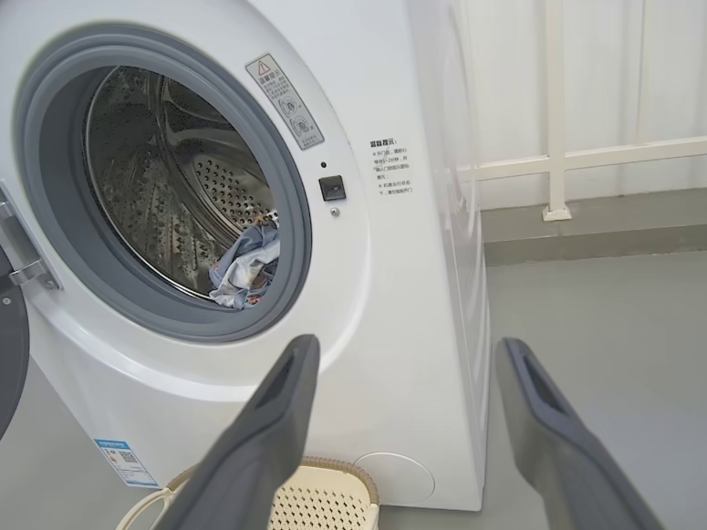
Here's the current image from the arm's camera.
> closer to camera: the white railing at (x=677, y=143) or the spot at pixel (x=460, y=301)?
The spot at pixel (x=460, y=301)
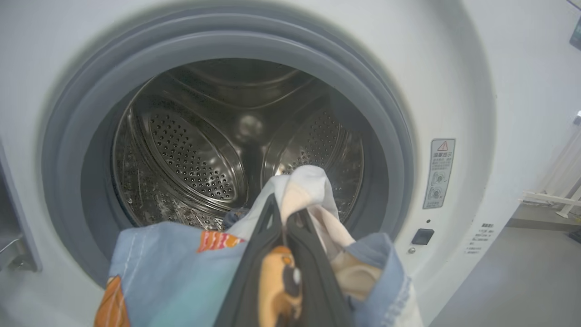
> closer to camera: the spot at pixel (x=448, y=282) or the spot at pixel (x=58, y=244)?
The spot at pixel (x=58, y=244)
